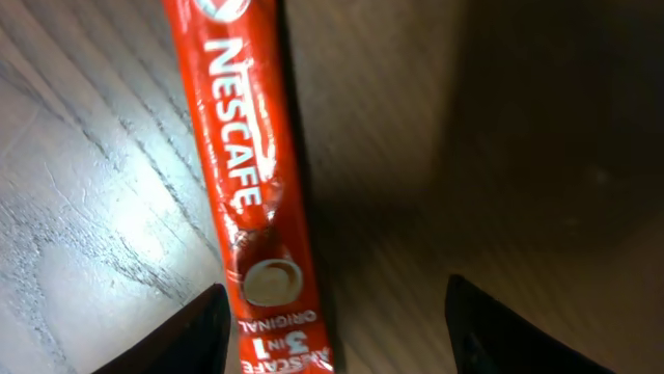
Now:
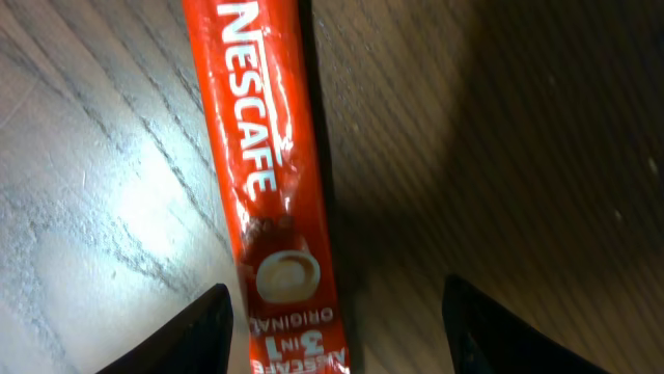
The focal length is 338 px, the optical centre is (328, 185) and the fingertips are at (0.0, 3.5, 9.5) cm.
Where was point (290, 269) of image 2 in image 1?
[275, 276]
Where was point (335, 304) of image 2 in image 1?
[317, 307]
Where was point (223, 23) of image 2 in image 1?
[210, 57]
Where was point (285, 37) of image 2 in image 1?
[266, 66]
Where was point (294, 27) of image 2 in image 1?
[274, 58]
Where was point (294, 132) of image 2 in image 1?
[276, 152]
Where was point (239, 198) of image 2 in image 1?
[227, 212]
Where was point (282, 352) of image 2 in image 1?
[269, 352]
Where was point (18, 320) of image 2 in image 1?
[21, 328]
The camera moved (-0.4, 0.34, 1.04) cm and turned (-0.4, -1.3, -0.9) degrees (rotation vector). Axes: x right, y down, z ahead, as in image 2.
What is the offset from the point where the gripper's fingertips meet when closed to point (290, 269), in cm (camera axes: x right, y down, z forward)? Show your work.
Same point in image 1: (275, 276)
Lens distortion: small
With the camera's turn undone = (275, 276) rotated by (0.4, 1.3, 0.9) degrees = (282, 272)
Parallax in x = 282 − 290 = -8 px, too small to triangulate
Depth by eye ≈ 9.3 cm
Right of the camera = (x − centre x) × depth / focal length = (290 − 328) × 9.3 / 338 = -1.0 cm
Down from the camera = (y − centre y) × depth / focal length = (269 − 185) × 9.3 / 338 = 2.3 cm
Offset = (right, down, depth) − fingertips = (-1.0, 2.3, 9.3) − (0.0, 3.5, 9.5) = (-1.0, -1.2, -0.2) cm
Is that point where the fingertips would close? maybe
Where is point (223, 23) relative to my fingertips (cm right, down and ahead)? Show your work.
Same point in image 1: (210, 57)
Lens distortion: small
With the camera's turn undone = (210, 57) rotated by (0.4, 1.3, 0.9) degrees = (220, 54)
Parallax in y = 54 − 23 = 31 px
Pixels from centre = 54 − 185 = -131 px
Depth = (focal length × move down − pixels from centre × move ahead) / parallax = (338 × 0.34 − (-131) × 1.04) / 31 = (114.92 − (-136.24)) / 31 = 251.16 / 31 = 8.1 cm
Right of the camera = (x − centre x) × depth / focal length = (223 − 328) × 8.1 / 338 = -2.5 cm
Down from the camera = (y − centre y) × depth / focal length = (23 − 185) × 8.1 / 338 = -3.9 cm
Offset = (right, down, depth) − fingertips = (-2.5, -3.9, 8.1) − (0.0, 3.5, 9.5) = (-2.5, -7.4, -1.4) cm
Is that point where the fingertips would close? no
